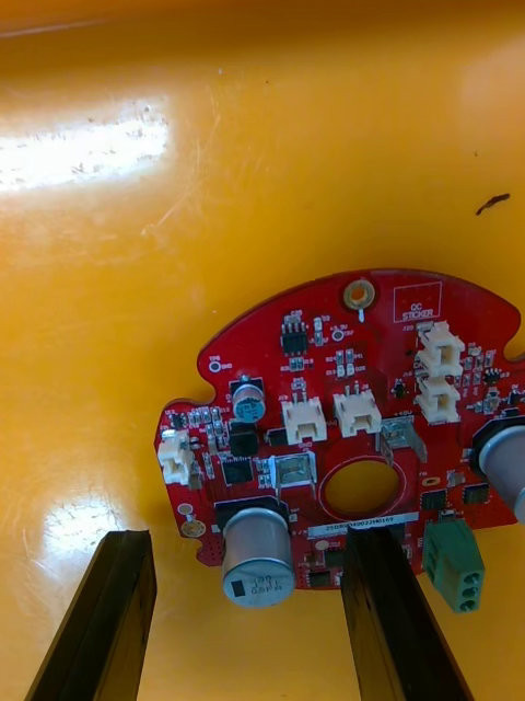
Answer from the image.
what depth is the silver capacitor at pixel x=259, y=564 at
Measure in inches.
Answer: Estimated at 3.5in.
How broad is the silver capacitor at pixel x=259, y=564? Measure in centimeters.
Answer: It's about 1.5cm across.
